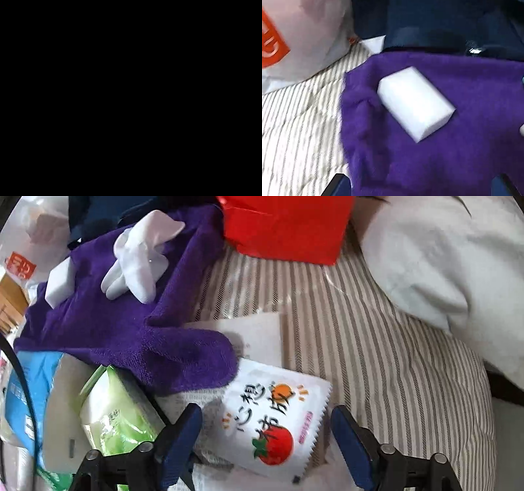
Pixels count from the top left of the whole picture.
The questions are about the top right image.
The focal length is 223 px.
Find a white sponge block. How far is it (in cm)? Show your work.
Pixel: (416, 104)
Opposite edges: (394, 118), (432, 84)
Size in pixels = sqrt((432 - 394)^2 + (118 - 84)^2) = 51 px
Real size ≈ 6.1 cm
Distance = focal length * real size / size in pixels = 223 * 6.1 / 51 = 26.7 cm
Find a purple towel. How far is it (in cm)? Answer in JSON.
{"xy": [461, 142], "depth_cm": 26.7}
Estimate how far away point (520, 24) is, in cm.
32.3
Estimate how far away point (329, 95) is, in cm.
30.3
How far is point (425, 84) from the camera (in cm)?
26.7
